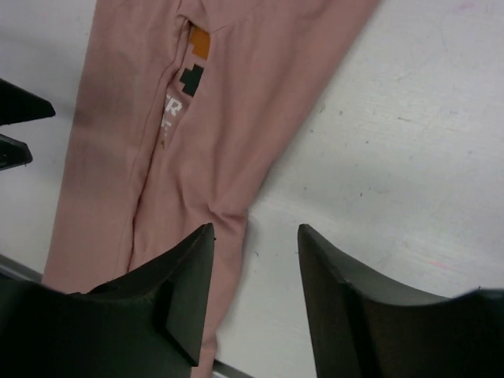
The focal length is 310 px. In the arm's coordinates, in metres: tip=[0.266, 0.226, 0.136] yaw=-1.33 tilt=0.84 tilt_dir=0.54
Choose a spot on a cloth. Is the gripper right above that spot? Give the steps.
Cloth: pixel (146, 179)
Spot straight below the gripper: (302, 203)
Gap right in the image ~ -0.159 m
Gap up in the image ~ 0.019 m
Image right, in the arm's axes = (cos(yaw), sin(yaw)) = (cos(-1.33), sin(-1.33)) = (0.238, -0.971)
Image up, in the arm's axes = (-sin(yaw), cos(yaw)) = (0.971, 0.238)
Move = gap right * image right + gap up * image up = -0.159 * (0.238, -0.971) + 0.019 * (0.971, 0.238) = (-0.019, 0.159) m
Goal = tip + move = (0.266, 0.226) + (-0.019, 0.159) = (0.247, 0.385) m
Distance to move = sqrt((-0.019)**2 + 0.159**2) = 0.160 m
Lined up (within 0.02 m)? 0.160 >= 0.02, so no
